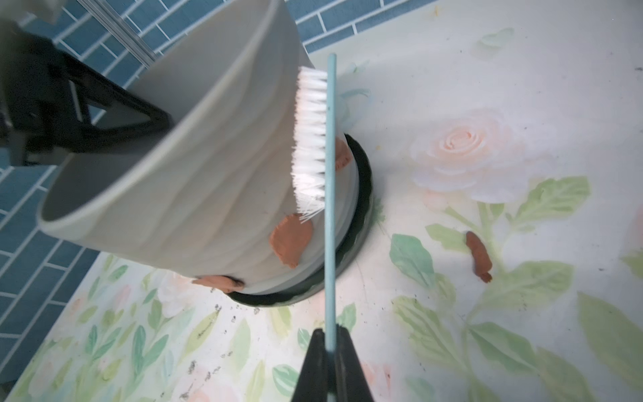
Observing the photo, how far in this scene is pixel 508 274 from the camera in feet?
0.546

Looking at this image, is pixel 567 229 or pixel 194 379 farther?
pixel 194 379

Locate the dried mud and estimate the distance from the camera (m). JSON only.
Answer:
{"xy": [290, 239], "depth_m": 0.164}

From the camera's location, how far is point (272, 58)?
11.0 centimetres

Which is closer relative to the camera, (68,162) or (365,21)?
(68,162)

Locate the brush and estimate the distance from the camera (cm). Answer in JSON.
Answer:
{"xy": [310, 139], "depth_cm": 9.8}

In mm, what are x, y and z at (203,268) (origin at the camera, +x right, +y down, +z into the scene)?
(-79, 39, 150)

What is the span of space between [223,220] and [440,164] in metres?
0.211

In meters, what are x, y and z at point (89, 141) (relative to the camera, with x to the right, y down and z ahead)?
(-0.191, -0.050, 0.185)

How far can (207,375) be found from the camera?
234mm

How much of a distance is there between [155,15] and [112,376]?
734 mm

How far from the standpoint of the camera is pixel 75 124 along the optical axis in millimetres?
174

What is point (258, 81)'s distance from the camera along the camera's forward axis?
10.6 cm

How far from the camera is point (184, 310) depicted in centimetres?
29.1

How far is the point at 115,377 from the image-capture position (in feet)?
0.949

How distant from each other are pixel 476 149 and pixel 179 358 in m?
0.386

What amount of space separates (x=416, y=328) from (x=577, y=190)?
0.519ft

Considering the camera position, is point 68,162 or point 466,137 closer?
point 68,162

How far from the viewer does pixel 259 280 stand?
182 millimetres
